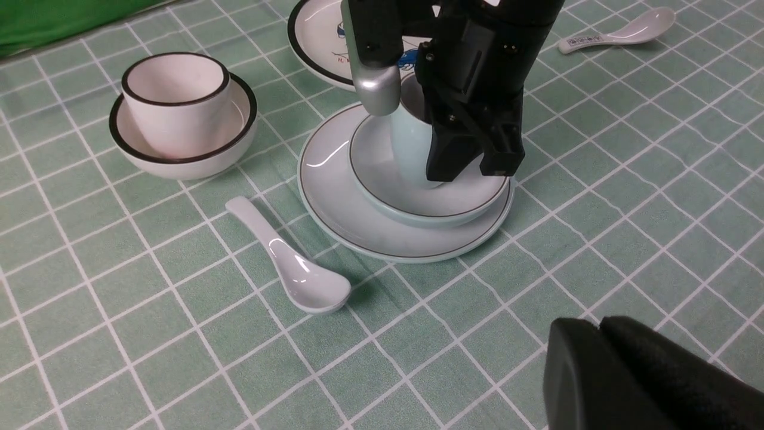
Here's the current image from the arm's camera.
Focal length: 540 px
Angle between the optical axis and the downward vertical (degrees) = 37 degrees
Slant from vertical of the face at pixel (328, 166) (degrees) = 74 degrees
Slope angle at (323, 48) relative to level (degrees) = 3 degrees
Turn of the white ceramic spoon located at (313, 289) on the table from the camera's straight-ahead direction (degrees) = 48 degrees
